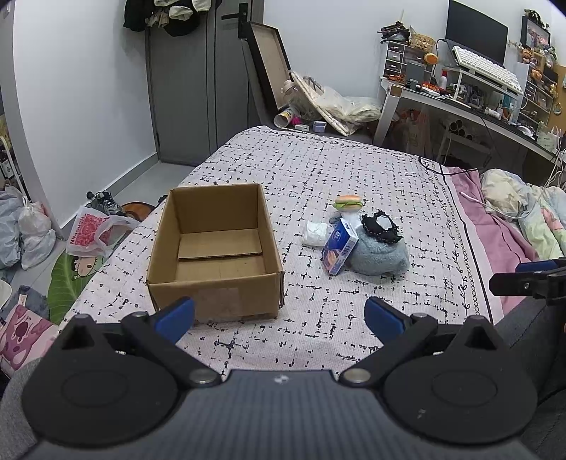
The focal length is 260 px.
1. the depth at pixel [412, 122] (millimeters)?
1005 mm.
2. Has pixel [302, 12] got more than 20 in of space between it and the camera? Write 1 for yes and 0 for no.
1
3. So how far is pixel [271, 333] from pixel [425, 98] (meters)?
0.847 m.
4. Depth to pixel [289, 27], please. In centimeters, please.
100.4 cm.
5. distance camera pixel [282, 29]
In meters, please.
1.019 m.
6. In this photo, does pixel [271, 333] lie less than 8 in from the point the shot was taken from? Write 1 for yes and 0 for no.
0
